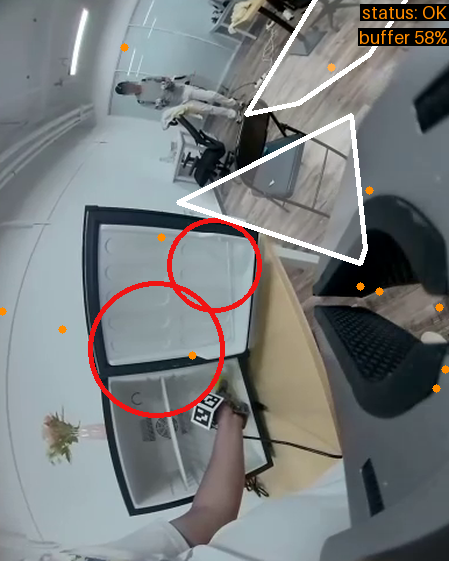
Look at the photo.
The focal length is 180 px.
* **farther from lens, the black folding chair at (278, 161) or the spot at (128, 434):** The black folding chair at (278, 161)
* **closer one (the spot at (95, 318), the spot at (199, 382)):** The spot at (95, 318)
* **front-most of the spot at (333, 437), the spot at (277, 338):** The spot at (333, 437)
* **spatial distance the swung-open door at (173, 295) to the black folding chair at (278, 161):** 102.4 centimetres
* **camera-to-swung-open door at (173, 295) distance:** 43.5 centimetres
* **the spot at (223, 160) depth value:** 232.2 centimetres
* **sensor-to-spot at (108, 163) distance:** 215.8 centimetres
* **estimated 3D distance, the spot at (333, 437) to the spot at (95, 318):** 61.5 centimetres
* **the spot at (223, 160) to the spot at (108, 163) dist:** 171.1 centimetres
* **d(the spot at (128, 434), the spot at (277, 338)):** 56.8 centimetres
